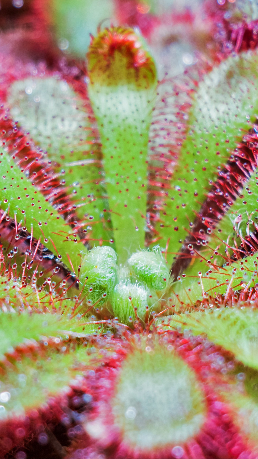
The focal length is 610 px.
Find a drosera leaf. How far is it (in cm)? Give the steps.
Pixel: (124, 128)
Edge pixels: (118, 27), (124, 262)
Span in the image = sqrt((124 - 118)^2 + (262 - 27)^2) = 235 px
Physical span: about 1.9 cm
Distance = focal length * physical span / span in the image = 610 * 1.9 / 235 = 4.9 cm
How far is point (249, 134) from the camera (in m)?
0.048
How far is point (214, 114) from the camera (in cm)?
4.9
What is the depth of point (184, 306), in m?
0.043
